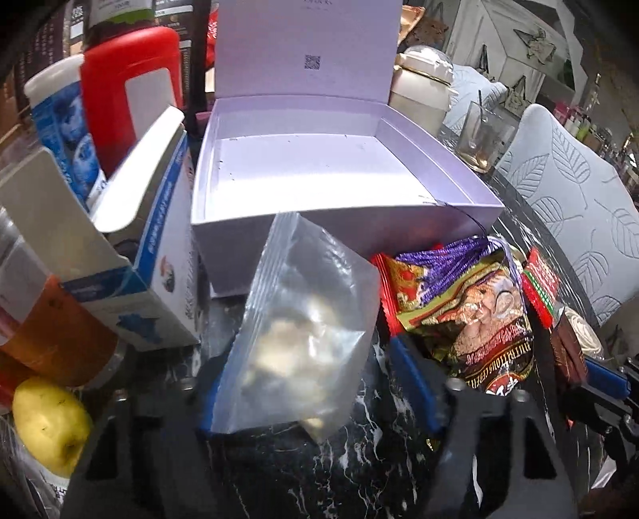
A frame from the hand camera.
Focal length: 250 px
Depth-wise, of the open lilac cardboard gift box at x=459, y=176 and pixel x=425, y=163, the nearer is the open lilac cardboard gift box at x=459, y=176.
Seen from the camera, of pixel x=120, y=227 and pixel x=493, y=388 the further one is pixel x=493, y=388.
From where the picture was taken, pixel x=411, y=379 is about 80 mm away.
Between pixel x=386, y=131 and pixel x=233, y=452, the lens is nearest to pixel x=233, y=452.
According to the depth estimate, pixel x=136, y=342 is 97 mm from the camera.
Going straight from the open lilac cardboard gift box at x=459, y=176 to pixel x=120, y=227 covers 250 mm.
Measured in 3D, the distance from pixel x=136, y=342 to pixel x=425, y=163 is 294 mm.
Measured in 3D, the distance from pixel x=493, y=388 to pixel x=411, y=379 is 56 mm.
